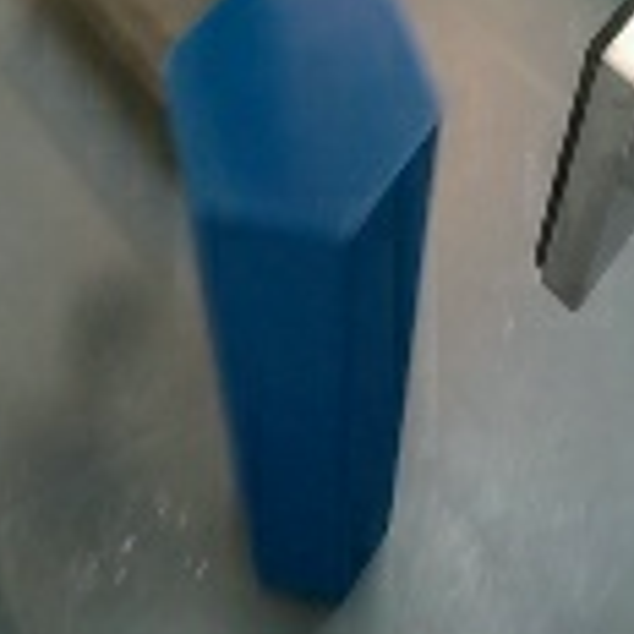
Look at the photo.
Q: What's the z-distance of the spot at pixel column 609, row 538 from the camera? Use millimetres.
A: 272 mm.
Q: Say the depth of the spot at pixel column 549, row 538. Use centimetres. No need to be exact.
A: 27 cm.
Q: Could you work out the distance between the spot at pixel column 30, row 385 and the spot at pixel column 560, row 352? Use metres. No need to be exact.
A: 0.18 m.
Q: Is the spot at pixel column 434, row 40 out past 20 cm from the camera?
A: Yes.
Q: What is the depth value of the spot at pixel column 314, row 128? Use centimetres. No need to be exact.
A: 14 cm.
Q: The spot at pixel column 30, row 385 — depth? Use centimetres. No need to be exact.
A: 30 cm.
